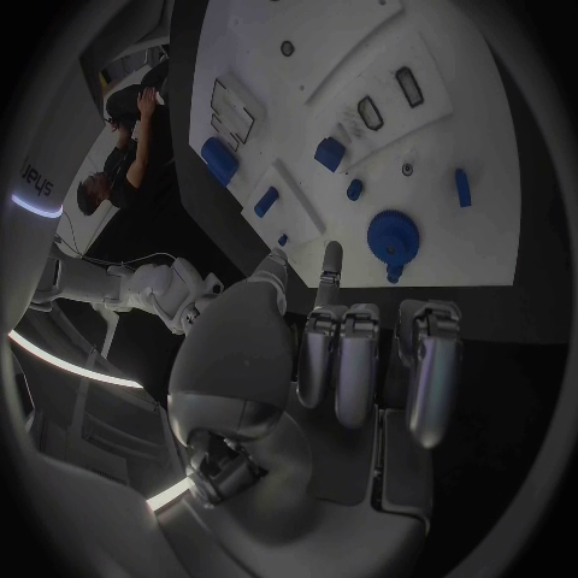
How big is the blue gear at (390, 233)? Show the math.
Actual size ≈ 5.9 cm
Edges: (379, 213), (408, 263)
Apparent size = √((408 − 379)² + (263 − 213)²) = 58 px
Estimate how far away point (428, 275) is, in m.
0.172
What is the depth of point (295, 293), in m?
0.502
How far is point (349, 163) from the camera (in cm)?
13.8
